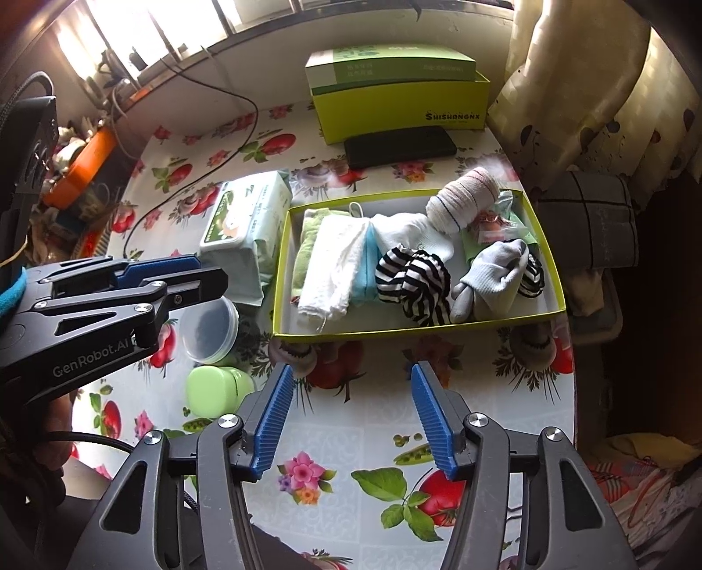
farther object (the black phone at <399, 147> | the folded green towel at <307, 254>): The black phone.
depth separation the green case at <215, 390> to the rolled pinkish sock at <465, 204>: 31 millimetres.
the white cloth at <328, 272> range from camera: 221 millimetres.
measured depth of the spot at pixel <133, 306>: 79 millimetres.
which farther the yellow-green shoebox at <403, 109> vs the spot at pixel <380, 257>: The yellow-green shoebox at <403, 109>.
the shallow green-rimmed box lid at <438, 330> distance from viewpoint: 219 millimetres.
